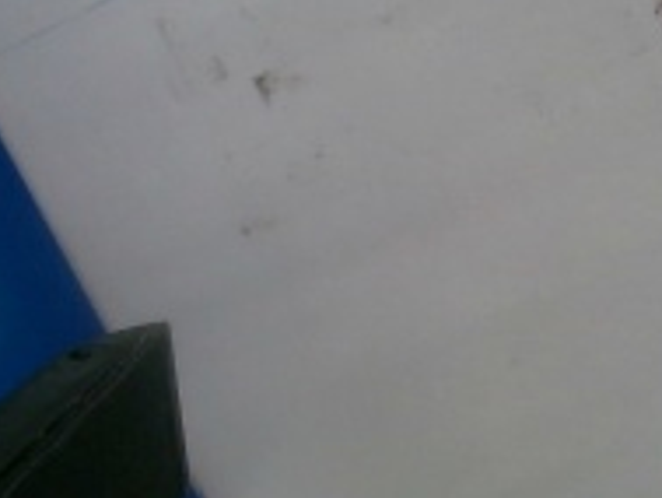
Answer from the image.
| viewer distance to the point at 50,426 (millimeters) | 76 |
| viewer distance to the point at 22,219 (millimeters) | 234 |
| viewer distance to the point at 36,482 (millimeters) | 70 |
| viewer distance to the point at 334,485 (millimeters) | 242 |
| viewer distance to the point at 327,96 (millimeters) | 229 |
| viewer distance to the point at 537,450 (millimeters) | 230 |
